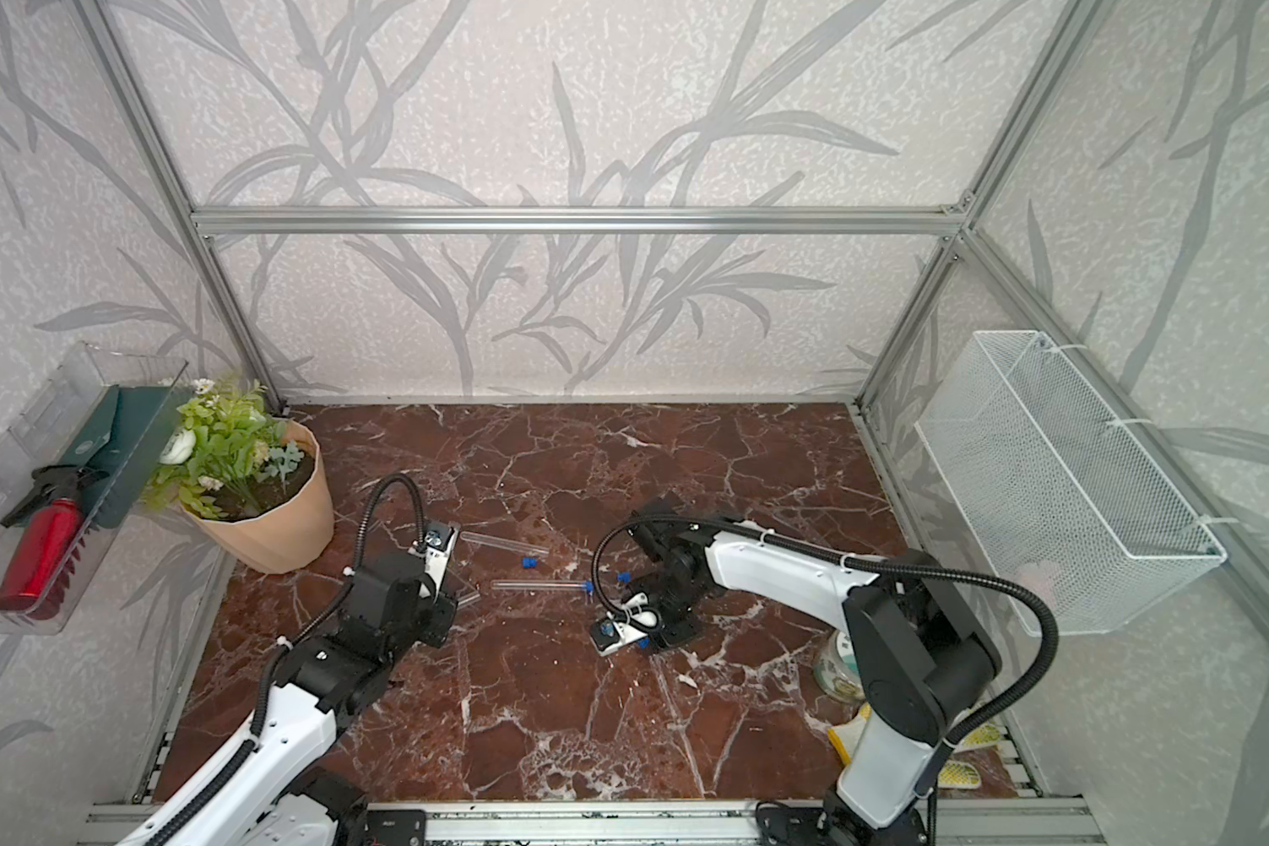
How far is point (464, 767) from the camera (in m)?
0.810
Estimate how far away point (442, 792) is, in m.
0.792
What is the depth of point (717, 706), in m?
0.862
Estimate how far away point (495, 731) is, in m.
0.840
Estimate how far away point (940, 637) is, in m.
0.511
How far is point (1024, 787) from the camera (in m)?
0.819
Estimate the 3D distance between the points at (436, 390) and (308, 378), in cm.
25.1
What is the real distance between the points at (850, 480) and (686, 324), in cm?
40.6
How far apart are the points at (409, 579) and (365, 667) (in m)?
0.089
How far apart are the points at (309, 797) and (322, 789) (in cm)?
1.7
